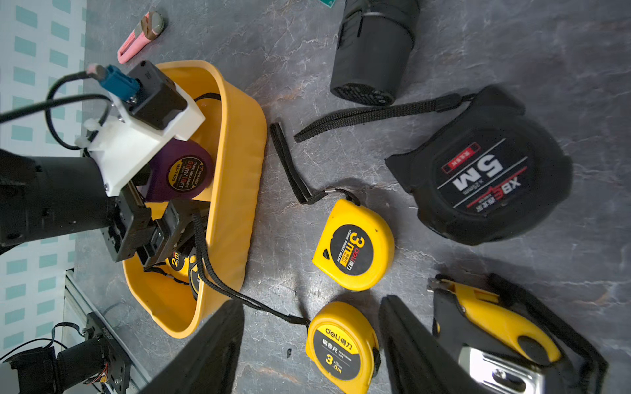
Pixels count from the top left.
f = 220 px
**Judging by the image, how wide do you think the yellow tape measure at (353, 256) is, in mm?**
About 55 mm, judging by the image.

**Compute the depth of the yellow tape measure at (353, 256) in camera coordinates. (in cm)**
The yellow tape measure at (353, 256) sits about 16.5 cm away.

